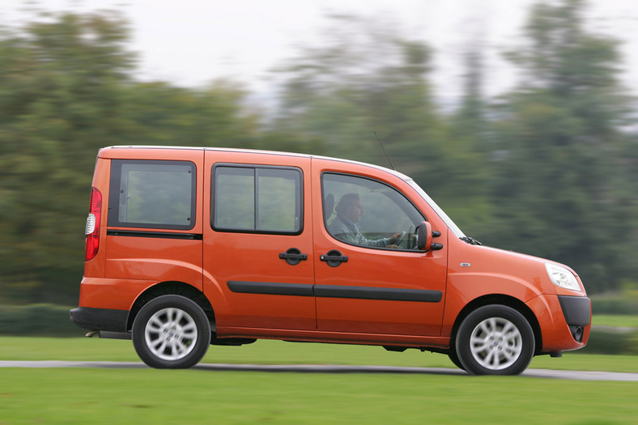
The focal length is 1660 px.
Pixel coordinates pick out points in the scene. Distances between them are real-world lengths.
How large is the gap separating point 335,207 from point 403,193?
74cm

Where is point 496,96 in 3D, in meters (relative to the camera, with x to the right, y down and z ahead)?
(6.46, -4.21, 60.28)

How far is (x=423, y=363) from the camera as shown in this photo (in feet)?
66.9

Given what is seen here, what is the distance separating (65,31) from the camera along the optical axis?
134 feet

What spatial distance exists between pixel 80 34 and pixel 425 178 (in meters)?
15.5

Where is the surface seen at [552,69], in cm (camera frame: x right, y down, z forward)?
(926, -568, 6575)

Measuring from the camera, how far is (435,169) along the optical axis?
174ft

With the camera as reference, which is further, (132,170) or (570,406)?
(132,170)

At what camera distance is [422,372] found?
55.9 ft

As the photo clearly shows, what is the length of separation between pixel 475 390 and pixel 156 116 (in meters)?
30.1

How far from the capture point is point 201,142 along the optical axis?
43219 mm

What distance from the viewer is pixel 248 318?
15539 millimetres

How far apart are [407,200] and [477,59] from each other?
44.2 metres

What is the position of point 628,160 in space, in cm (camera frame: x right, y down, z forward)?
(1243, -208, 6662)

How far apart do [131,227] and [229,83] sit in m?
32.2

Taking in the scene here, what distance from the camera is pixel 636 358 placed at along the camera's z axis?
81.6ft

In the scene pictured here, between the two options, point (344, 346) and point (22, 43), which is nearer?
point (344, 346)

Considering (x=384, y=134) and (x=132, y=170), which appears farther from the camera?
(x=384, y=134)

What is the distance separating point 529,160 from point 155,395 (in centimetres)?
5060

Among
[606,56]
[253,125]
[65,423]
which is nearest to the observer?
[65,423]

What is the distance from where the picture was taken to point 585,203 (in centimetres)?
6341

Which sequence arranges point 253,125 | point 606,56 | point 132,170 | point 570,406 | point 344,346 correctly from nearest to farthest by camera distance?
point 570,406
point 132,170
point 344,346
point 253,125
point 606,56

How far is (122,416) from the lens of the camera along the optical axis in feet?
34.1
